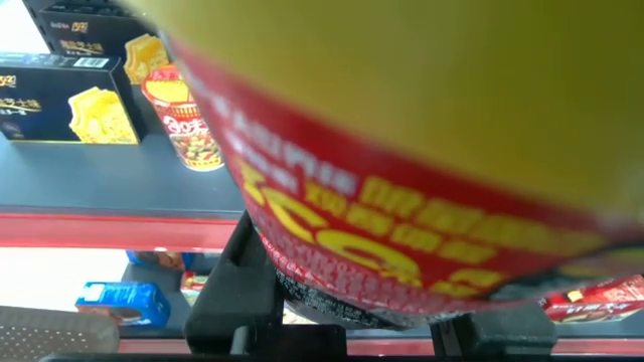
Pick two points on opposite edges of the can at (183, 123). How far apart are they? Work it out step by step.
Physical size ~ 12.0 cm
Opposite edges: (154, 70), (209, 170)
Size in pixels = sqrt((209 - 154)**2 + (170 - 70)**2) = 114 px
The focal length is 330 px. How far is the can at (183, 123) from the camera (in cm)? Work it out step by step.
Distance from the camera = focal length * physical size / size in pixels = 330 * 12.0 / 114 = 34.7 cm
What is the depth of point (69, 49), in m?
0.456
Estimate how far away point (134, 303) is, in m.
0.573
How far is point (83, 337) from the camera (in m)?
0.313
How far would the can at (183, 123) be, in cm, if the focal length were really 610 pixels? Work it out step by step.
Distance from the camera = focal length * physical size / size in pixels = 610 * 12.0 / 114 = 64.2 cm
